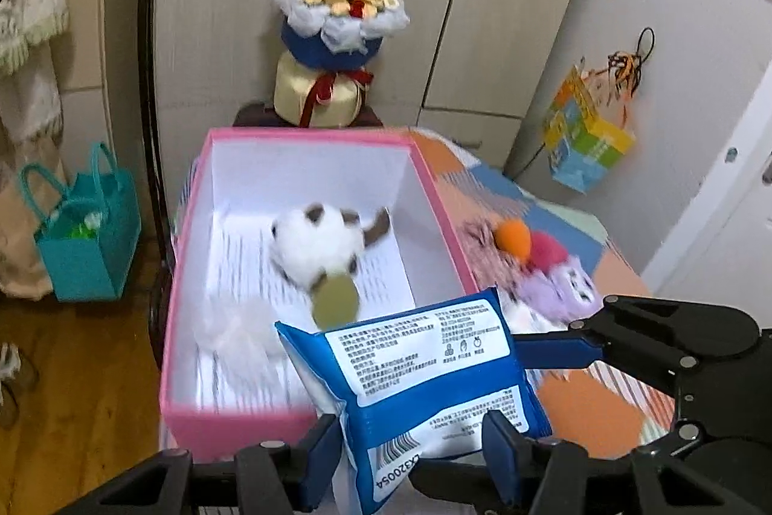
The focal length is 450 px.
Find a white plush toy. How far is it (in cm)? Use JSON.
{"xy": [318, 240], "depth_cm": 37.5}
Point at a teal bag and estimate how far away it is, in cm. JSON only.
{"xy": [87, 265], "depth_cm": 79.6}
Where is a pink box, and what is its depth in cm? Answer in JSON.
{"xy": [254, 175], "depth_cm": 41.2}
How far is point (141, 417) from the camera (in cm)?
93.2
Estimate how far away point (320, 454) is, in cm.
11.5
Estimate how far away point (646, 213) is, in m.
0.862
